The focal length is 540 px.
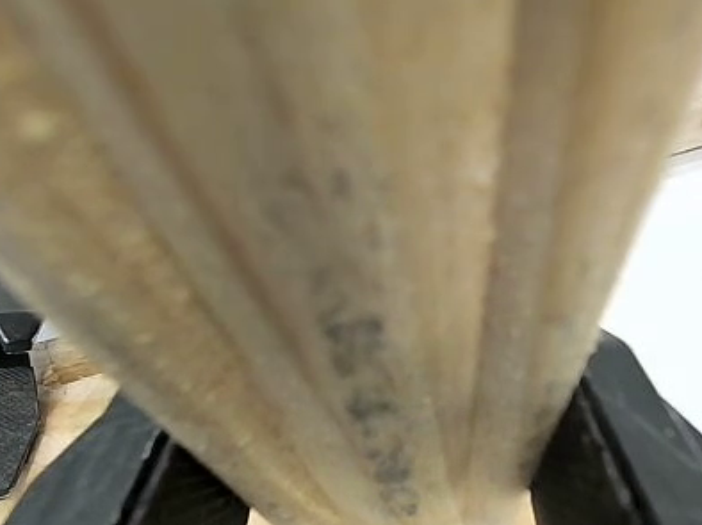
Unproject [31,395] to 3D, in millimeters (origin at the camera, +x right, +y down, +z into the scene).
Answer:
(-116, 49, 205)

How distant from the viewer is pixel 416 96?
0.039 metres

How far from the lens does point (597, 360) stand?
2.48 inches

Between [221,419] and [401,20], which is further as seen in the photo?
[221,419]

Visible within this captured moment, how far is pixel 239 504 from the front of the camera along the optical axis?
2.86 inches

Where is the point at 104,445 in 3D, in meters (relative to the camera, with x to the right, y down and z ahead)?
(-0.027, 0.021, 0.062)

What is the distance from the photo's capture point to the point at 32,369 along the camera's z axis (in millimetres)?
221

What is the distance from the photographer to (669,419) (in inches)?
2.25

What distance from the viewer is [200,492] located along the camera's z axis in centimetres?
6.4

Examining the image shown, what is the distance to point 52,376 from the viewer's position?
0.723 feet

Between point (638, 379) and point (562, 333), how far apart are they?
0.054 ft

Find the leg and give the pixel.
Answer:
(367, 182)

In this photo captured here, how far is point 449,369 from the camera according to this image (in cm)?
5.3

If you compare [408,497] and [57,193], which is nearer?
[57,193]

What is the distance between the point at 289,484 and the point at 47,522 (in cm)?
2.5

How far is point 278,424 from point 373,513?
0.81 inches
